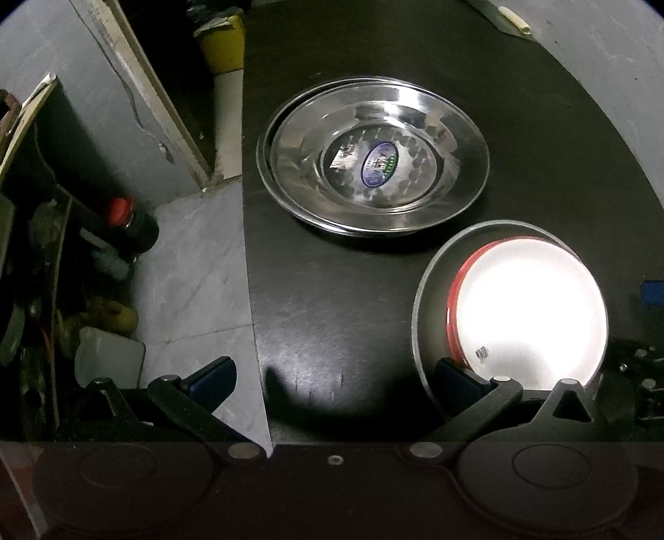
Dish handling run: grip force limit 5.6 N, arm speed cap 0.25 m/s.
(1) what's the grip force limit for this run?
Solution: 5.6 N
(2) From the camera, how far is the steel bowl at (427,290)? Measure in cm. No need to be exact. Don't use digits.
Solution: fourteen centimetres
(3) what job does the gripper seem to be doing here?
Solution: Handling or stacking dishes
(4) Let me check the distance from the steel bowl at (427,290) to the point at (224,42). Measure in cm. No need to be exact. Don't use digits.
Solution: one hundred seventy-two centimetres
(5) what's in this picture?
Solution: A gripper's view of a dark table with shiny metal plates and a red-rimmed white dish sitting in a metal one, beside a tiled floor and a cluttered shelf.
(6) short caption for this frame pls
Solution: Dishes on a dark table, gripper view
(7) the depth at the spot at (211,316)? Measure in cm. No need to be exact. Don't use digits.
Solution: ninety-five centimetres
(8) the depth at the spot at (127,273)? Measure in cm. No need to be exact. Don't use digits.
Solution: one hundred centimetres
